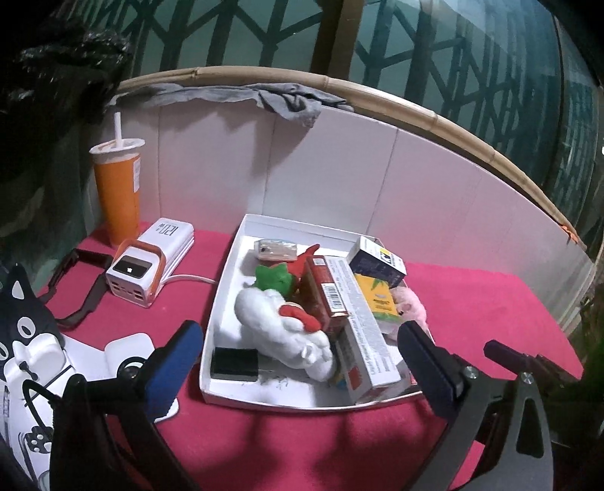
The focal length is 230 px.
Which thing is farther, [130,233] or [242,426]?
[130,233]

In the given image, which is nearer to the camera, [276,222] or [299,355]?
[299,355]

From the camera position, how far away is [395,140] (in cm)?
33.4

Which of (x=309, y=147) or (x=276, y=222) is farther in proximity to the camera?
(x=276, y=222)

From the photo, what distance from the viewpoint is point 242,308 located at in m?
0.174

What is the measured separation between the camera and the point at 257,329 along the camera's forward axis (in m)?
0.171

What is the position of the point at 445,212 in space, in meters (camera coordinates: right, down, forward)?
(0.303, -0.088, 0.410)

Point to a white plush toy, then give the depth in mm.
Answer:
[287, 340], 171 mm

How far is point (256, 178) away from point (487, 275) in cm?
63.2

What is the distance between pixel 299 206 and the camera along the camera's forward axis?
0.392 metres

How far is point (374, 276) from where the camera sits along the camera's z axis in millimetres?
317

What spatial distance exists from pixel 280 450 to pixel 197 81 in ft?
1.592

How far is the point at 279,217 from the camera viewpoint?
401 mm

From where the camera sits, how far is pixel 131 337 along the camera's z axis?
7.31 inches

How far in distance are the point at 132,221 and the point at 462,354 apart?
1.804 ft

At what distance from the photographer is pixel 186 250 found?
329 mm

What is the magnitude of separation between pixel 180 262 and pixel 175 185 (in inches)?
5.55

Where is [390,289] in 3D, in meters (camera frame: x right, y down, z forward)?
(0.125, 0.046, 0.300)
